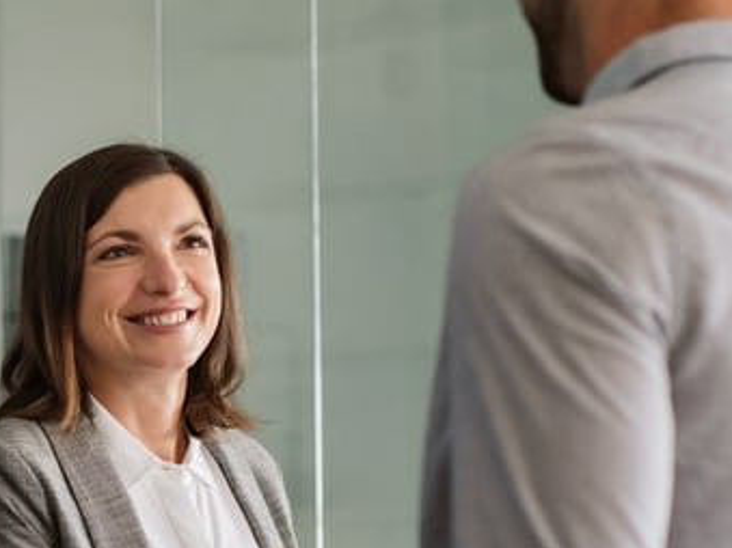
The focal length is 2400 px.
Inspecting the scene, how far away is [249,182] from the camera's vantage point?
3.32m

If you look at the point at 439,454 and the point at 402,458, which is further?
the point at 402,458

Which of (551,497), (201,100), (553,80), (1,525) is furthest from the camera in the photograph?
(201,100)

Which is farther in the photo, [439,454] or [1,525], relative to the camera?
[1,525]

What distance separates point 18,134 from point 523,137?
5.39 feet

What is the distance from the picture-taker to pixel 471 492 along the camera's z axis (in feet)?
4.29

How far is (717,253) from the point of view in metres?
1.34

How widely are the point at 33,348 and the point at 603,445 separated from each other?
1.22 metres

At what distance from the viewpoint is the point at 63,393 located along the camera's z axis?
7.75ft

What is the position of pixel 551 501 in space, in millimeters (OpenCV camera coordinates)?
(98, 121, 1268)

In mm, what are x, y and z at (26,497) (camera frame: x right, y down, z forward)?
(-314, 207, 2218)

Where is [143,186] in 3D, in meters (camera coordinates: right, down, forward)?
(-0.23, -0.09, 2.46)

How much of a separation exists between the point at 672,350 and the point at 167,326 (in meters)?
1.13

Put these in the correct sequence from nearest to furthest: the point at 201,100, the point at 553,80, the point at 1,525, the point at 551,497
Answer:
1. the point at 551,497
2. the point at 553,80
3. the point at 1,525
4. the point at 201,100

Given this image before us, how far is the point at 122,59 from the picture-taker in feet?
10.3

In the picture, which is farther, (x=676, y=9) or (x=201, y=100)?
(x=201, y=100)

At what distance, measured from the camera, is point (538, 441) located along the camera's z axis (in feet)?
4.19

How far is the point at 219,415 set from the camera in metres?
2.52

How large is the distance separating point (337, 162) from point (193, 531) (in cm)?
115

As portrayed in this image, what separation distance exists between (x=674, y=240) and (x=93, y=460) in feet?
3.51

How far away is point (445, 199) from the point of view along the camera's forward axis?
3.53 metres

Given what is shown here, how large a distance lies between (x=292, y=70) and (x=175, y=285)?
102 cm

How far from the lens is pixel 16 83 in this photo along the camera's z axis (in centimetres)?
297
